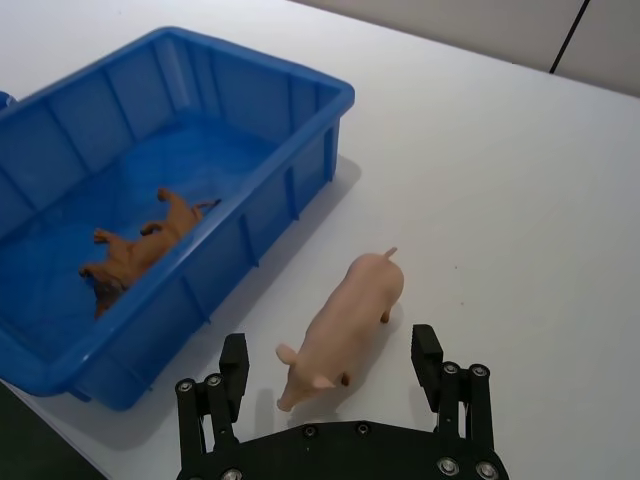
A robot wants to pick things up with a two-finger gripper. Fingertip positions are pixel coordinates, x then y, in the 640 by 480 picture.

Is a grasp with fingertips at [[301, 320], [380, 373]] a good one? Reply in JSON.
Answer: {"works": true}

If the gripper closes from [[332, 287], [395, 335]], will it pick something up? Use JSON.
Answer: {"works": true}

